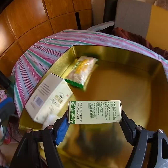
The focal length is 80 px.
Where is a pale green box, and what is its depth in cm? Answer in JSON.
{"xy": [94, 112], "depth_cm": 9.7}
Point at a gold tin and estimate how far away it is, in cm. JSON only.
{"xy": [158, 79], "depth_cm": 15.9}
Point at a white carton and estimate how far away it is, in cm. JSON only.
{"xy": [49, 100], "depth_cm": 12.5}
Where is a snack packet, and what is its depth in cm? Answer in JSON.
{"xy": [81, 71], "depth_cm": 18.6}
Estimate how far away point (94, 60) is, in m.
0.215
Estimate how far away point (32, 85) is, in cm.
22.0
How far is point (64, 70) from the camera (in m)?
0.223
